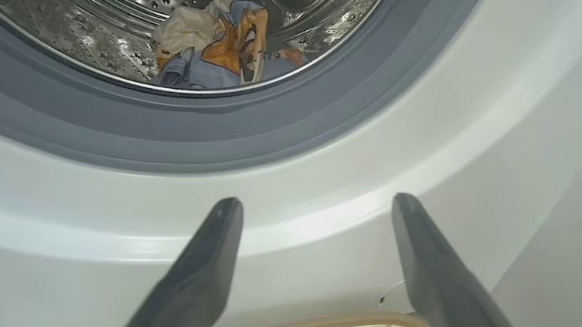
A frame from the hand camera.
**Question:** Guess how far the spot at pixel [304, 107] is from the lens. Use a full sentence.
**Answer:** The camera sees the spot at pixel [304, 107] at a depth of 24.1 cm.

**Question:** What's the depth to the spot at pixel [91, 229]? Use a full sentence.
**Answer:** Looking through the camera, the spot at pixel [91, 229] is about 27.9 cm away.

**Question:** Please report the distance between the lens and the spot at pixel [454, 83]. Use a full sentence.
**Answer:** The camera is separated from the spot at pixel [454, 83] by 23.0 cm.

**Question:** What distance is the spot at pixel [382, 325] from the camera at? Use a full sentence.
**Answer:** The camera depth at the spot at pixel [382, 325] is 34.4 cm.

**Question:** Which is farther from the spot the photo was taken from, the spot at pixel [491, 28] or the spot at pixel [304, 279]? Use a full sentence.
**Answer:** Comparing the spot at pixel [304, 279] and the spot at pixel [491, 28], the more distant object is the spot at pixel [304, 279].

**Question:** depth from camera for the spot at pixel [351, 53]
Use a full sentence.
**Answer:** The camera is separated from the spot at pixel [351, 53] by 24.1 cm.

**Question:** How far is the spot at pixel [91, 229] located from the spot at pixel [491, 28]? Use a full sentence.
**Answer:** The 3D distance between the spot at pixel [91, 229] and the spot at pixel [491, 28] comes to 29.3 cm.

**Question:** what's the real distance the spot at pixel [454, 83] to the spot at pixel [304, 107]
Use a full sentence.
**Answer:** The estimated distance from the spot at pixel [304, 107] to the spot at pixel [454, 83] is 9.7 cm.

